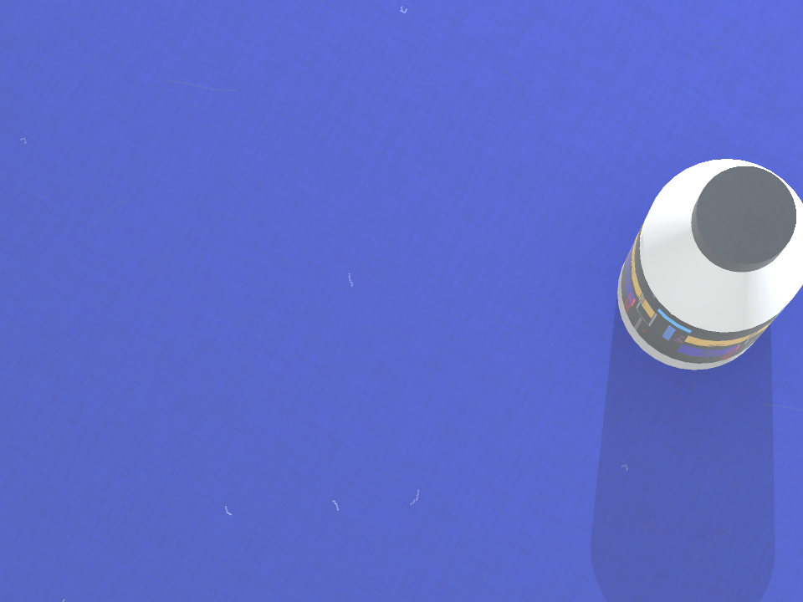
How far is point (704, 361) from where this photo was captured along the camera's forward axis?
2.910ft

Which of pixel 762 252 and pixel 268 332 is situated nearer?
pixel 762 252

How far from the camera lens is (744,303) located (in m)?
0.81

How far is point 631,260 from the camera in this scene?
0.86 m

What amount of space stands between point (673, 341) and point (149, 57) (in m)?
0.21

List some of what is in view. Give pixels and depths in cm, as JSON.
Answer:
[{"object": "bottle", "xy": [713, 263], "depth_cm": 79.3}]

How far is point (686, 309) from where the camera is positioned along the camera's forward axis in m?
0.81

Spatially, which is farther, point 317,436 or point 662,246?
point 317,436

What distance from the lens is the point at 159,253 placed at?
0.91m

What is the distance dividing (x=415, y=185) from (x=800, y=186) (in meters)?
0.14

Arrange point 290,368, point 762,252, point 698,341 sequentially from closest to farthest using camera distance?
point 762,252, point 698,341, point 290,368

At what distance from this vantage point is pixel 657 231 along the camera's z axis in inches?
31.99

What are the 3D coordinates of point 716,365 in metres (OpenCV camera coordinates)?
(0.109, 0.022, 0.903)

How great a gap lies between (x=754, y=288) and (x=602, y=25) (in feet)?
0.53

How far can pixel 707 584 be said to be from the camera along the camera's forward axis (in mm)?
893

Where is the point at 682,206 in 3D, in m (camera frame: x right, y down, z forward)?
(0.087, -0.029, 0.803)

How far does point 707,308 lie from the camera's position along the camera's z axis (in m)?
0.81

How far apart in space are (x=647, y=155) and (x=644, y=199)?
0.02 metres
